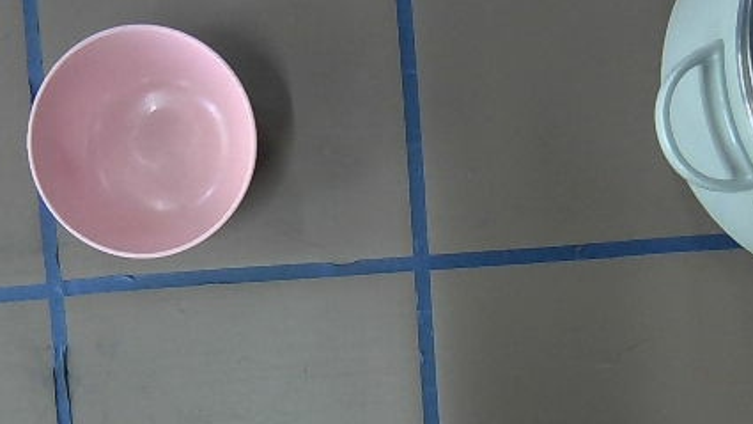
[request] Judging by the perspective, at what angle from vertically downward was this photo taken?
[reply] 3 deg
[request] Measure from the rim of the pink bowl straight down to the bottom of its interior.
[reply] 5 cm
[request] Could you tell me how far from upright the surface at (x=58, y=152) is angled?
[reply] 19 deg
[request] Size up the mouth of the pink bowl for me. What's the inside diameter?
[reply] 13 cm
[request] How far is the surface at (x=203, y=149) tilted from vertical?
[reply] 84 deg
